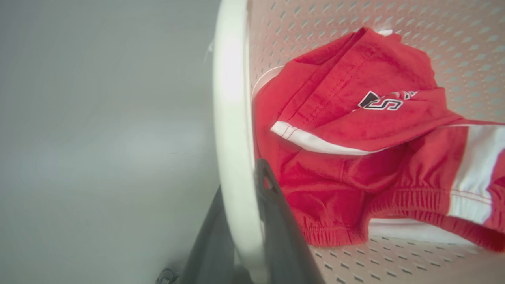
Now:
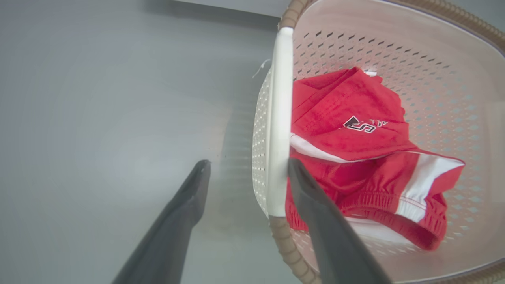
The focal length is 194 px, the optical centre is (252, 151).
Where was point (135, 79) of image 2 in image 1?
[161, 19]
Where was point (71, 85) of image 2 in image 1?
[121, 25]
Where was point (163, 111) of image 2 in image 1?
[181, 38]
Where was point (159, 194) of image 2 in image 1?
[185, 91]
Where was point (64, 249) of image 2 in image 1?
[130, 127]
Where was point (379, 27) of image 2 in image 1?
out of view
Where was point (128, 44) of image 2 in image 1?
out of view
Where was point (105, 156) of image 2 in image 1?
[148, 69]
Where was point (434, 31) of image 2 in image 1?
out of view
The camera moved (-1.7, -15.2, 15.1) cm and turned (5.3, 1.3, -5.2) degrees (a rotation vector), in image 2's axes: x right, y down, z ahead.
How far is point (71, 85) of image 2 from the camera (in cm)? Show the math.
Same point in image 1: (121, 25)
Lens distortion: too large to triangulate
Depth by eye ≈ 23.1 cm
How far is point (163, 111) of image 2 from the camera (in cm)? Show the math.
Same point in image 1: (181, 38)
Lens distortion: small
Corrected for the turn = (181, 38) rotated by (-5.3, -1.3, 5.2) degrees = (189, 54)
Shift in y = 54 − 111 = -57 px
Pixels from centre = 54 − 151 = -97 px
Depth = (focal length × move down − pixels from centre × move ahead) / shift = (194 × (-15.2) − (-97) × 15.1) / (-57) = (-2948.8 − (-1464.7)) / (-57) = -1484.1 / (-57) = 26.0 cm
